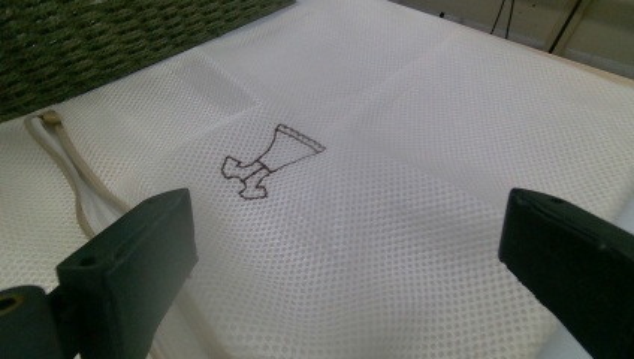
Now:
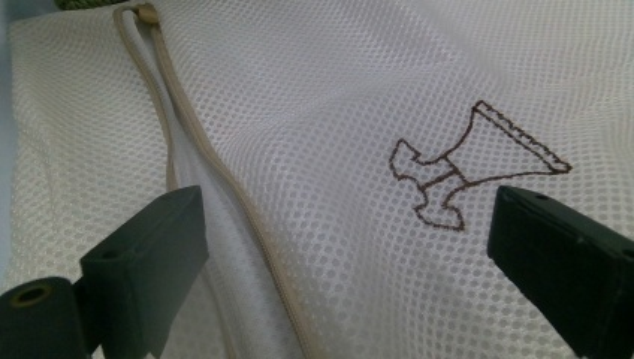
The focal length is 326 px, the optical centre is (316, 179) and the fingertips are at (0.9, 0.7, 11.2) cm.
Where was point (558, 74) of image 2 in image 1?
[328, 99]
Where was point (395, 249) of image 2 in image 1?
[224, 215]
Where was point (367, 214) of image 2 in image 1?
[205, 201]
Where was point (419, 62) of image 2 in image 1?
[241, 109]
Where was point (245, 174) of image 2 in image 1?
[129, 197]
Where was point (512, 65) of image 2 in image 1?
[299, 99]
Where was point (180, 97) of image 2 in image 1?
[81, 165]
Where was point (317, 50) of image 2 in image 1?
[176, 115]
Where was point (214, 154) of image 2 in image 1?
[109, 193]
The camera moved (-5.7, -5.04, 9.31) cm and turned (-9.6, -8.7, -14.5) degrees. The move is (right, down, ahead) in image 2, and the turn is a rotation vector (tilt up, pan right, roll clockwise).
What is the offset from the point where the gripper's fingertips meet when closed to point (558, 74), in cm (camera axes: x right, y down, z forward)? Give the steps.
Match in image 1: (328, 99)
Lens distortion: small
With the camera's turn undone = (328, 99) rotated by (9.6, 8.7, 14.5) degrees = (409, 49)
Shift in x = 409 − 558 = -149 px
Pixels from centre = 409 − 316 = 93 px
Depth = (focal length × move right − pixels from centre × move ahead) ÷ shift = (326 × (-5.7) − 93 × 9.31) ÷ (-149) = (-1858.2 − 865.83) ÷ (-149) = -2724.03 ÷ (-149) = 18.3 cm
Right of the camera ≈ 13.7 cm
Down from the camera ≈ -6.0 cm
Offset = (right, down, depth) − fingertips = (13.7, -6.0, 18.3) − (0.9, 0.7, 11.2) = (12.8, -6.7, 7.1) cm
Between the fingers? no
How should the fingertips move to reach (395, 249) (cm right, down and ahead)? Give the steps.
Match in image 1: (224, 215)
Lens distortion: small
With the camera's turn undone = (224, 215) rotated by (9.6, 8.7, 14.5) degrees = (276, 143)
Shift in x = 276 − 395 = -119 px
Pixels from centre = 276 − 316 = -40 px
Depth = (focal length × move right − pixels from centre × move ahead) ÷ shift = (326 × (-5.7) − (-40) × 9.31) ÷ (-119) = (-1858.2 − (-372.4)) ÷ (-119) = -1485.8 ÷ (-119) = 12.5 cm
Right of the camera = (x − centre x) × depth ÷ focal length = (395 − 316) × 12.5 ÷ 326 = 3.0 cm
Down from the camera = (y − centre y) × depth ÷ focal length = (249 − 179) × 12.5 ÷ 326 = 2.7 cm
Offset = (right, down, depth) − fingertips = (3.0, 2.7, 12.5) − (0.9, 0.7, 11.2) = (2.1, 2.0, 1.3) cm
Between the fingers? no
